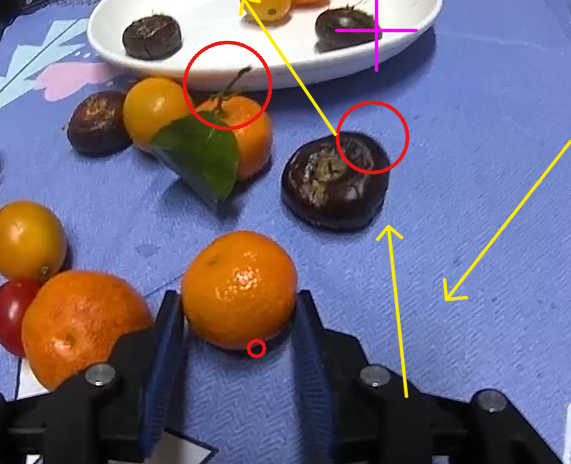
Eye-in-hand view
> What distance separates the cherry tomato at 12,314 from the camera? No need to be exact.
119 mm
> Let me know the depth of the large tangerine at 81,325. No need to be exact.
102 mm
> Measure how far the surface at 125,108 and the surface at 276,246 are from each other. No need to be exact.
110 mm
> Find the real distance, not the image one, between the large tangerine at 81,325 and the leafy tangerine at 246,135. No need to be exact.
98 mm
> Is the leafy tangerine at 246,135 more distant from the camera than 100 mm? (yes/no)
Yes
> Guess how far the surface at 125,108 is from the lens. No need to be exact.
175 mm
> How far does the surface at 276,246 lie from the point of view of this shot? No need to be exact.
126 mm
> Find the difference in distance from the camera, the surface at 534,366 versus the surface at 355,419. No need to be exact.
47 mm
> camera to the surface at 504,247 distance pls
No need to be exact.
149 mm
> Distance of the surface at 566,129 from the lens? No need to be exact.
185 mm
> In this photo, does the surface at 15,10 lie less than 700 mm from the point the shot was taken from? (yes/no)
Yes
